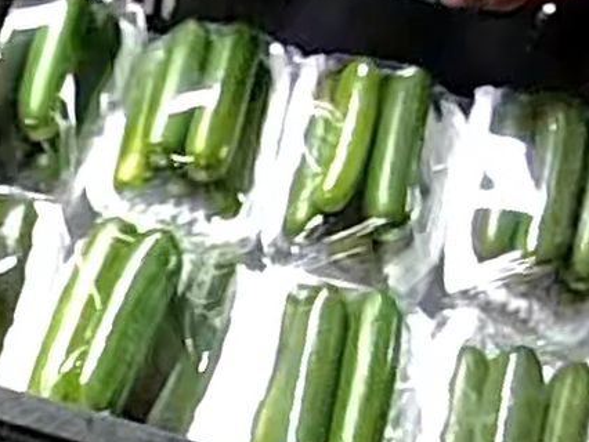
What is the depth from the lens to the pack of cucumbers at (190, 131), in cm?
64.2
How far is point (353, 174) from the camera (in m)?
0.607
